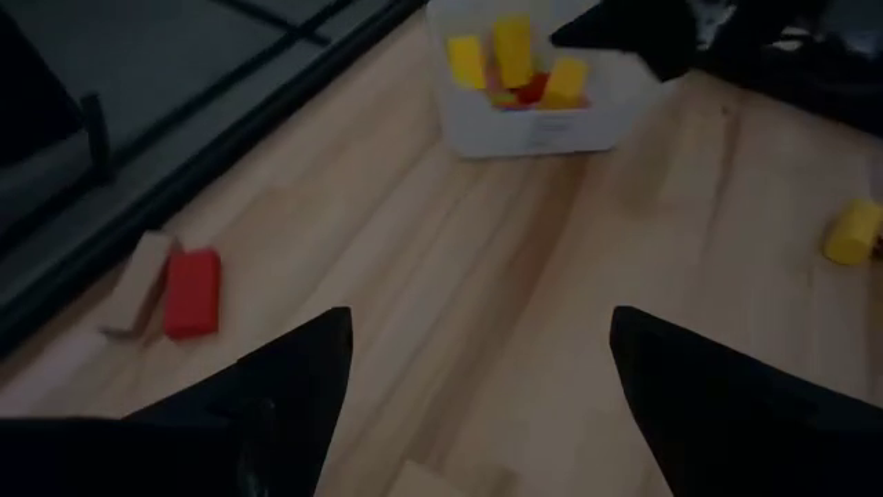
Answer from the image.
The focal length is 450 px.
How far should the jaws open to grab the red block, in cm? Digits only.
3.5
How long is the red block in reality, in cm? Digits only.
6.3
